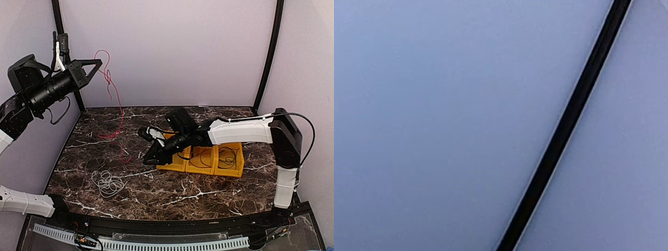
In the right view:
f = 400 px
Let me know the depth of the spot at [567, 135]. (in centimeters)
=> 101.4
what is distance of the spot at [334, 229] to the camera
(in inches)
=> 26.7
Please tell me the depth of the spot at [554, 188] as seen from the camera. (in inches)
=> 40.6
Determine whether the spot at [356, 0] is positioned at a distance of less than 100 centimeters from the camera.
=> Yes
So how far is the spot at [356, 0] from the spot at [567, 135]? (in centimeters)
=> 64.1
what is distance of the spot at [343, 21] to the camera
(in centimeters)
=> 54.6
